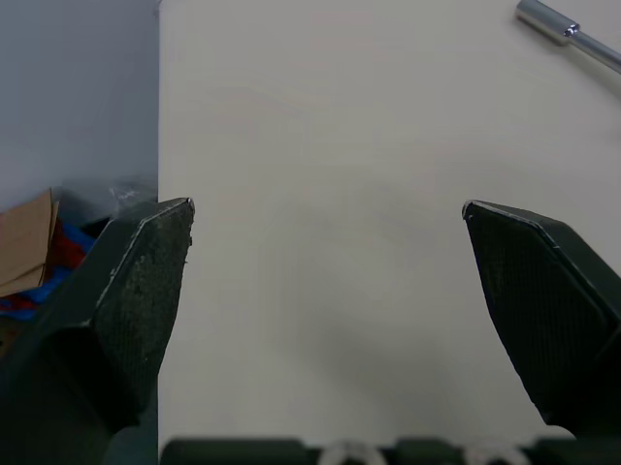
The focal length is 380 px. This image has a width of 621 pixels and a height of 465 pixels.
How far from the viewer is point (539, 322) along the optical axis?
6.8cm

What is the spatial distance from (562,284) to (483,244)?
0.027 m

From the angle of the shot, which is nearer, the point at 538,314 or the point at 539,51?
the point at 538,314

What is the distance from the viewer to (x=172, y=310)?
0.265ft

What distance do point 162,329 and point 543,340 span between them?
0.073m

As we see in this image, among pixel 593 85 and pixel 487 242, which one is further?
pixel 593 85

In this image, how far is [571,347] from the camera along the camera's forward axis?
61 millimetres

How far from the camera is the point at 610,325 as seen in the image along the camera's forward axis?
5.5cm

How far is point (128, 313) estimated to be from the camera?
0.201 feet

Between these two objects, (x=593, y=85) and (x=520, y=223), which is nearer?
(x=520, y=223)

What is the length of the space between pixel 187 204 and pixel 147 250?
2.6 cm

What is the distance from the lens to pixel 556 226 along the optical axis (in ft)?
0.229

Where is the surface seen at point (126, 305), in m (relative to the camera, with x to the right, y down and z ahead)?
(-0.030, 0.012, 0.061)

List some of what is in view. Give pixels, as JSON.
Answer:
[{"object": "cardboard box", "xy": [23, 257]}]

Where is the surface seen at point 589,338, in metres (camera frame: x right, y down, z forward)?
(0.044, 0.016, 0.058)

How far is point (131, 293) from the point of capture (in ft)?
0.204

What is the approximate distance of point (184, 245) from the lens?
3.59 inches
